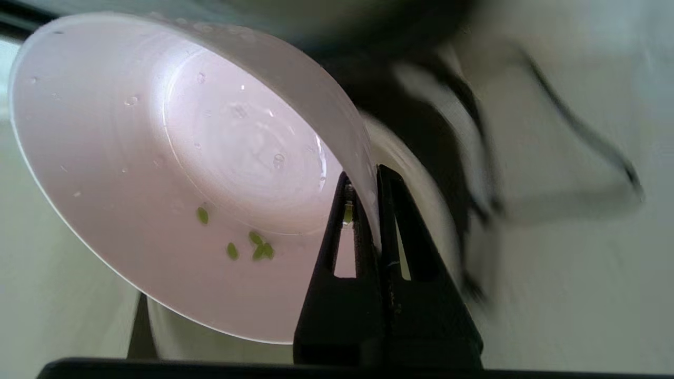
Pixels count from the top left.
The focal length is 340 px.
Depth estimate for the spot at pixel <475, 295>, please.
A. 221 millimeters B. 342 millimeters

B

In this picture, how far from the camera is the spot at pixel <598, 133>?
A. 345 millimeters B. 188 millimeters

A

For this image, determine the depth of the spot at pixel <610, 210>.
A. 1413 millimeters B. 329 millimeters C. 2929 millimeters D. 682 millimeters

B

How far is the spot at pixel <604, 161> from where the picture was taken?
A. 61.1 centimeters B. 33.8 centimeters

B

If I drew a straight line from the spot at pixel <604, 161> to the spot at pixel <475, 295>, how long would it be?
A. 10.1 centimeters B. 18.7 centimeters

B

